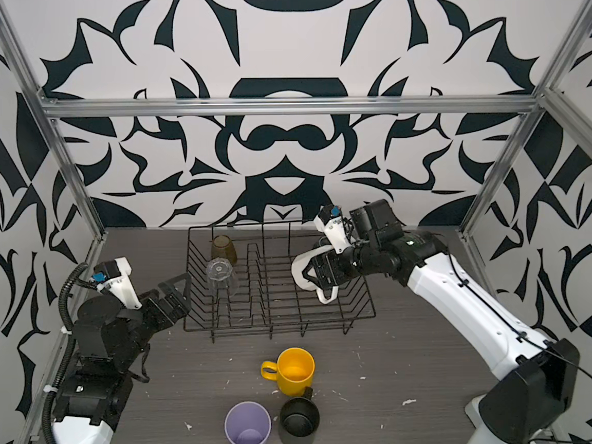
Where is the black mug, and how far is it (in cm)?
(299, 418), 85.4 cm
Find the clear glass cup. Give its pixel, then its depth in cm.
(220, 271), 98.5 cm
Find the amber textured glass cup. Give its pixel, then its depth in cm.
(222, 247), 105.8 cm
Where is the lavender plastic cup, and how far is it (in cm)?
(248, 424), 73.5 cm
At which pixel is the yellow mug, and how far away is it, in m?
(293, 370), 0.918 m
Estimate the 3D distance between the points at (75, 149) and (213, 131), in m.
0.383
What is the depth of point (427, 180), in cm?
115.1
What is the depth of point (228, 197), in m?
1.199
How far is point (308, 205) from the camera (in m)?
1.214
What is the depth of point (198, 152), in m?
1.078
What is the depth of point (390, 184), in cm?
116.1
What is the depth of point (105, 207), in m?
1.212
